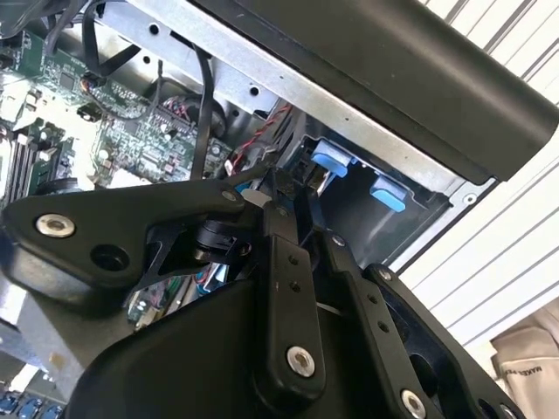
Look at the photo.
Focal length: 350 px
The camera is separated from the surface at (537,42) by 26 cm.
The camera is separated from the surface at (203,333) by 7 cm.
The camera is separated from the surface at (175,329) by 7 cm.
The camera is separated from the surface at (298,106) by 13 cm.
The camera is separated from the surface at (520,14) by 25 cm.
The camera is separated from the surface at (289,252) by 9 cm.
